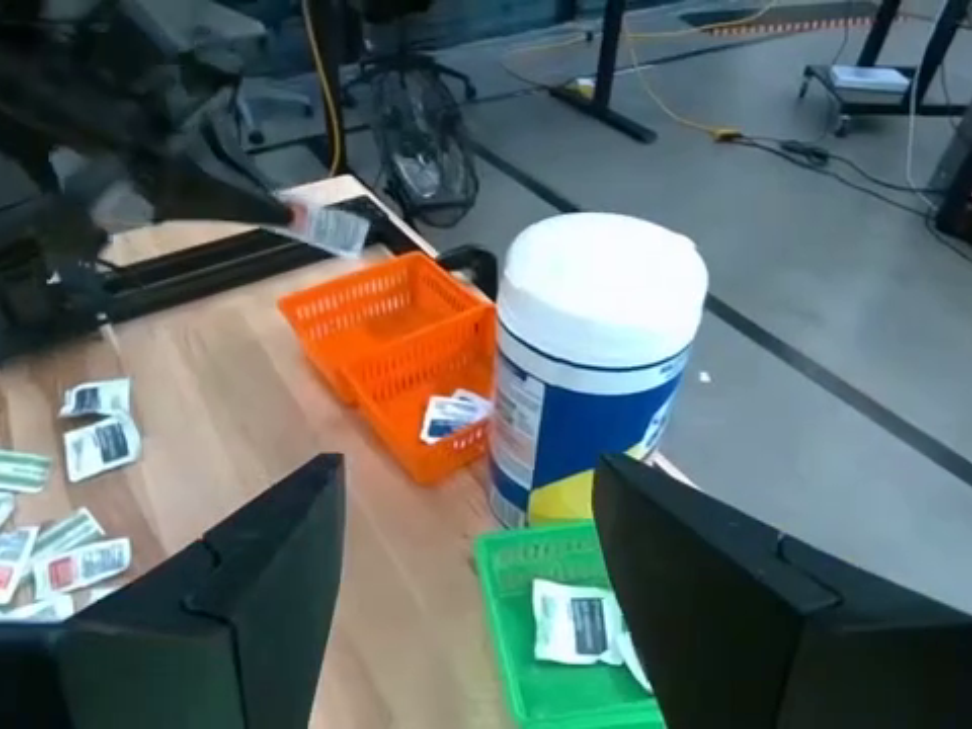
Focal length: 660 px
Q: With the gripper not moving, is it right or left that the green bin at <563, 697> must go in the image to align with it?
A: left
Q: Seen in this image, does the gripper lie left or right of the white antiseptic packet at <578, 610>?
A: left
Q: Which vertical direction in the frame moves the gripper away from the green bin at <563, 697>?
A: up
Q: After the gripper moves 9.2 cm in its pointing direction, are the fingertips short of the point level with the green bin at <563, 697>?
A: yes
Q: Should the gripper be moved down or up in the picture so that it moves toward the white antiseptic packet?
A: down
